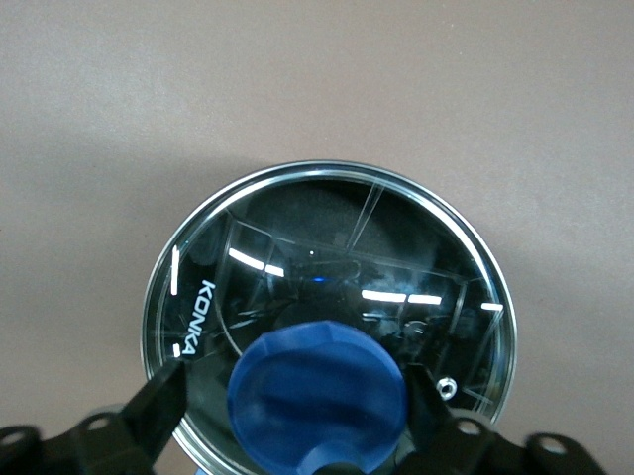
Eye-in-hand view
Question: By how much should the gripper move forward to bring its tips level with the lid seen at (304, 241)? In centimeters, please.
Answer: about 4 centimeters

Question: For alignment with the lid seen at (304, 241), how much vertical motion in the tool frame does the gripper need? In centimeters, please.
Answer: up: 6 centimeters

